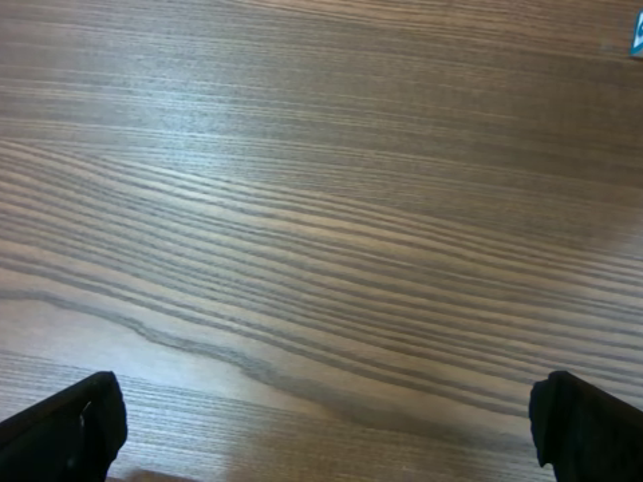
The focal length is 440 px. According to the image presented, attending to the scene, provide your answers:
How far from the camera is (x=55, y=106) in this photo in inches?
12.42

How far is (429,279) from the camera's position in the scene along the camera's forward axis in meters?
0.29

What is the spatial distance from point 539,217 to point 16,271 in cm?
36.9

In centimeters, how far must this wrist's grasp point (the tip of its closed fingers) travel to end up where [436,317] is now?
20.9

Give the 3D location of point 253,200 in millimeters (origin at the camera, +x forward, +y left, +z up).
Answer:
(301, 46, 28)

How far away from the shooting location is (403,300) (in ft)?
0.96

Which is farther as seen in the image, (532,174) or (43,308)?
(43,308)

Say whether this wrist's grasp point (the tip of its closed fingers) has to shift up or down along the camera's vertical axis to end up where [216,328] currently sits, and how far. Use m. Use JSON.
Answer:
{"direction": "down", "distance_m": 0.027}

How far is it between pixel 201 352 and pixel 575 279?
25.8 centimetres

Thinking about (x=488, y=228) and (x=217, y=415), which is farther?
(x=217, y=415)

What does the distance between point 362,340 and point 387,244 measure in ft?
0.22

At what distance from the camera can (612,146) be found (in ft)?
0.91

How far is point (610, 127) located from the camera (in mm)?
276

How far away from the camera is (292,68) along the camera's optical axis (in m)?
0.30

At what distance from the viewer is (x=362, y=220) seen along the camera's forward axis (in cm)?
29.4

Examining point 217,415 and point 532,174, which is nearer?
point 532,174

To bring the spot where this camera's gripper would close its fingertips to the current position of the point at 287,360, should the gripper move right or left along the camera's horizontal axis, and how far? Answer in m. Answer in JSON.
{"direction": "left", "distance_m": 0.025}

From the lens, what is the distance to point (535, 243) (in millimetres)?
282

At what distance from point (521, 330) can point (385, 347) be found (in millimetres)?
91

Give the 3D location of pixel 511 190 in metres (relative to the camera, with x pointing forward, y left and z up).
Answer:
(0.283, -0.125, 0.033)

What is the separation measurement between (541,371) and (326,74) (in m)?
0.25

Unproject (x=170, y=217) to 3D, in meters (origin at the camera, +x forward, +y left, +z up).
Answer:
(0.308, 0.105, 0.016)

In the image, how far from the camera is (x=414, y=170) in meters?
0.29

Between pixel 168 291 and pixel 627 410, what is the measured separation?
0.29 meters

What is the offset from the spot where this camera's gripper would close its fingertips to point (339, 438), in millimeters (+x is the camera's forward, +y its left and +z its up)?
(203, -11, -102)
